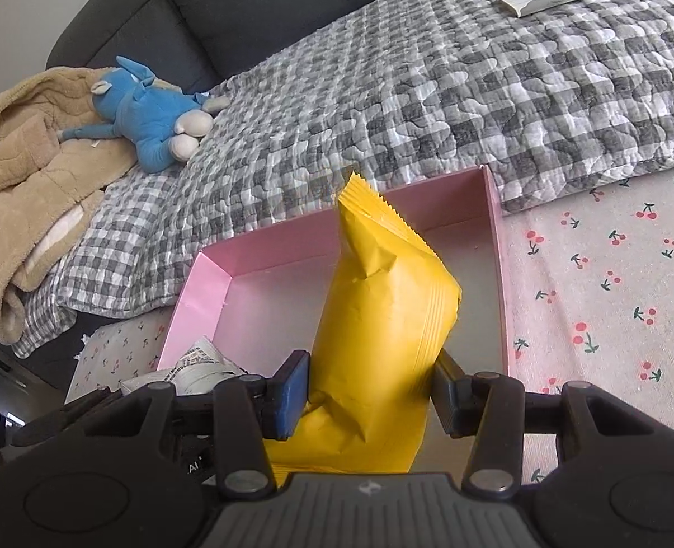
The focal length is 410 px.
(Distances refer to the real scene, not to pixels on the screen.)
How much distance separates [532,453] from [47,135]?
3.079 feet

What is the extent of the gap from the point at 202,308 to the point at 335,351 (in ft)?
0.799

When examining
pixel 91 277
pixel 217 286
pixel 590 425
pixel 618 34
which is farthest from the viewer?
pixel 91 277

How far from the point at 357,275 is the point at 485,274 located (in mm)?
138

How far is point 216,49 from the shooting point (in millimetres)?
713

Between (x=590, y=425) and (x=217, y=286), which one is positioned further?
(x=217, y=286)

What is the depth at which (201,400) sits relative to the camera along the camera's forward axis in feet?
0.321

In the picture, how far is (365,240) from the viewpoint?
13.1 cm

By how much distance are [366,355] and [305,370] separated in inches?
0.77

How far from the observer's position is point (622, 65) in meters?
0.210

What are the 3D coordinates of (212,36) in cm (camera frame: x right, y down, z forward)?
(-25.1, -46.0, 69.3)

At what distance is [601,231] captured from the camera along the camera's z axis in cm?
22.1

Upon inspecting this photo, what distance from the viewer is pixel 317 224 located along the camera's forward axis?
11.86 inches

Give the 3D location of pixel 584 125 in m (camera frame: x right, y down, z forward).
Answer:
(0.160, -0.097, 0.223)

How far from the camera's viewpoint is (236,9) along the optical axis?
2.114 feet

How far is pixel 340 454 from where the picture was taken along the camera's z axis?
122 millimetres

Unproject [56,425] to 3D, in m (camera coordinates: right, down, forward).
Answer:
(-0.171, 0.091, 0.197)

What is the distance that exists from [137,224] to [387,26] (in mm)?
439

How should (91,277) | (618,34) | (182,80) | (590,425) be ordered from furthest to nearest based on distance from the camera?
(182,80) → (91,277) → (618,34) → (590,425)

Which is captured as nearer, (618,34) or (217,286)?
(618,34)

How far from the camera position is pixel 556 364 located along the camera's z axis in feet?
0.635

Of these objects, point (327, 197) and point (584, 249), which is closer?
point (584, 249)
